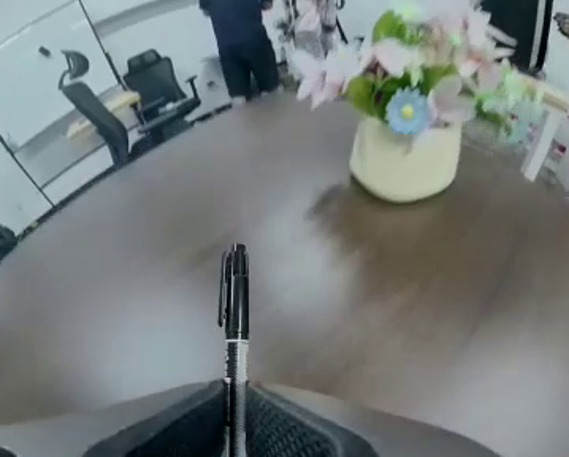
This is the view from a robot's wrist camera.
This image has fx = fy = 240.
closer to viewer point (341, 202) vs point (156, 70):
point (341, 202)
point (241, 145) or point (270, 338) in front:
point (270, 338)
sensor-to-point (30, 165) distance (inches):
63.9
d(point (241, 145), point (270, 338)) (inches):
13.5
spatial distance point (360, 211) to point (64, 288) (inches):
15.6
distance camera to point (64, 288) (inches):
9.3
